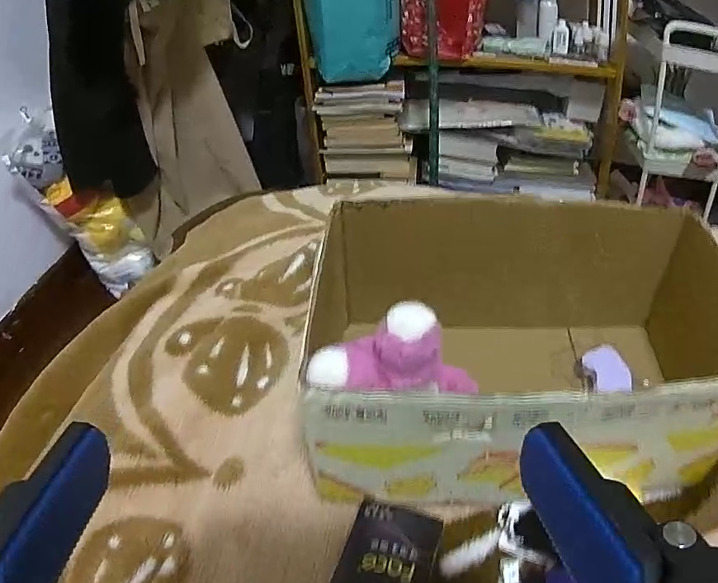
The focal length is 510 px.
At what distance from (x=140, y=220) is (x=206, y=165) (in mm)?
192

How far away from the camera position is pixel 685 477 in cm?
24.9

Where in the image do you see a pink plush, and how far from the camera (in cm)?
(394, 358), 21.7 cm

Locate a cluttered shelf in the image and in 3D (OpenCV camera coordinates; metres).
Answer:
(446,17), at (0.185, -0.544, 0.905)

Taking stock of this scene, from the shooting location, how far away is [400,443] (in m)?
0.221

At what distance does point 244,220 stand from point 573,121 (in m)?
0.868

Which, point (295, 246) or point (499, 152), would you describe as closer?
point (295, 246)

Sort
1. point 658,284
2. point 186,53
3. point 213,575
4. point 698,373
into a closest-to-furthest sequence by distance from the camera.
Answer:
point 213,575 → point 698,373 → point 658,284 → point 186,53

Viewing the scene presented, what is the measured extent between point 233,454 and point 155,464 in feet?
0.186

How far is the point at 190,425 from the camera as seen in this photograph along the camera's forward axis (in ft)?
1.093

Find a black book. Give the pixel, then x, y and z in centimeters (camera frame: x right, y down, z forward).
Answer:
[385, 569], at (1.6, 13.8, 22.6)

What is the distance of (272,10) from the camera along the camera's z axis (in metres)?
1.041

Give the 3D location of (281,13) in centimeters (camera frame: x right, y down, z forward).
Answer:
(-16.6, -63.7, 103.4)

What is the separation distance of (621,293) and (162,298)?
400mm

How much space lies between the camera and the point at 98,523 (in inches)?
10.78

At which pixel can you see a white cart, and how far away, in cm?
[691, 116], 88.6 cm

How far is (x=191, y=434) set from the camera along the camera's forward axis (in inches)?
12.91

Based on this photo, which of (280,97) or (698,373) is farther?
(280,97)

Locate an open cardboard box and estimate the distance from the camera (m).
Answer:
(467, 445), 0.219 m

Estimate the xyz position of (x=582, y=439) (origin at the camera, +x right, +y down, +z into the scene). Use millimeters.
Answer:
(104, 68, 213)

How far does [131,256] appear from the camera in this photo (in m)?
1.078

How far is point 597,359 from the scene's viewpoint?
12.48 inches
